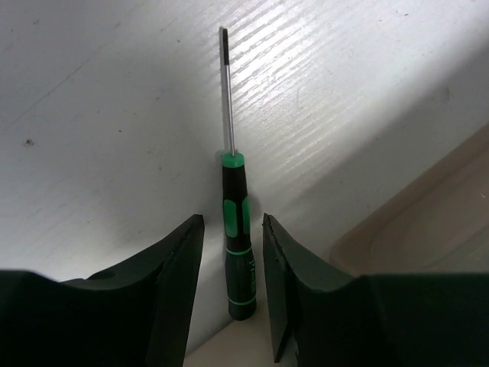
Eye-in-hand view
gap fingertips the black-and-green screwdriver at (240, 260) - 22 mm
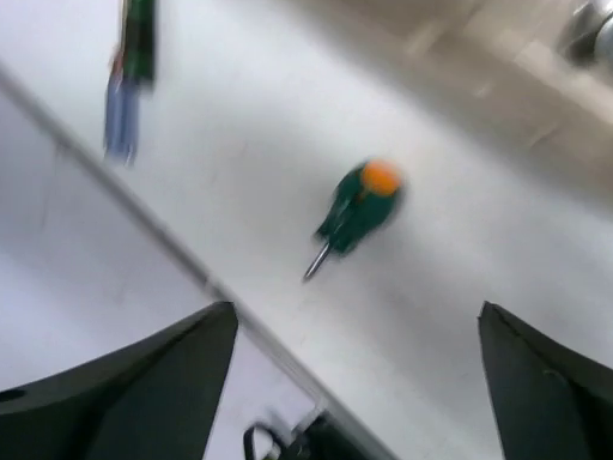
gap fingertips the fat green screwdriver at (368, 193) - 119 mm
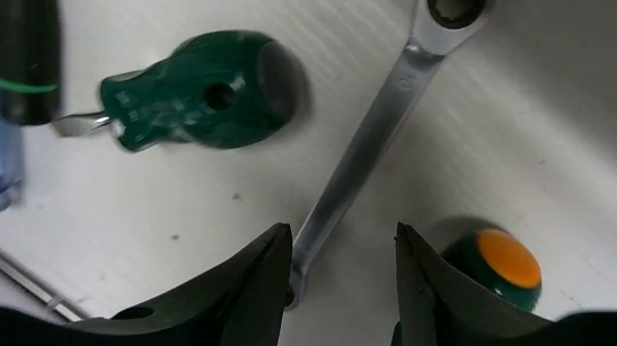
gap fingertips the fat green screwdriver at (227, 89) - 61 mm
